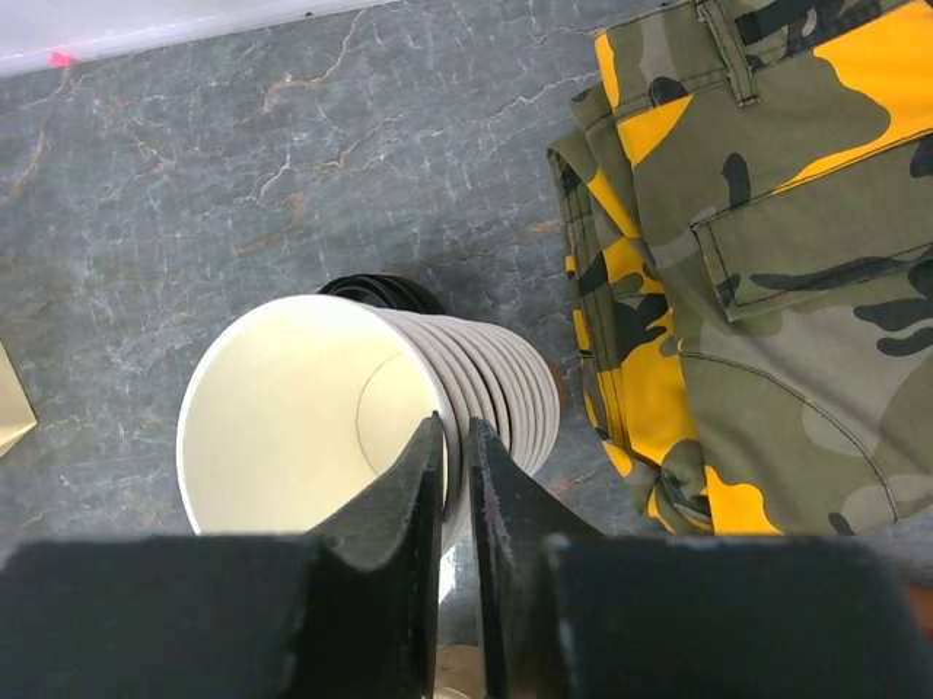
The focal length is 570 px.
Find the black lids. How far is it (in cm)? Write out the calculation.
Location: (382, 291)
Opposite edges: (326, 283), (438, 299)
Apparent size = sqrt((438 - 326)**2 + (299 - 283)**2) = 113 px
Actual size ~ 7.2 cm
Distance from the camera = focal length * actual size / apparent size = 570 * 7.2 / 113 = 36.3 cm
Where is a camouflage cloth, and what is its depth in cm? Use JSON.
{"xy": [744, 248], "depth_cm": 29.2}
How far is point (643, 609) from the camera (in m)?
0.04
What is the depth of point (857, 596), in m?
0.03
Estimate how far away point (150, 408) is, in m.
0.49
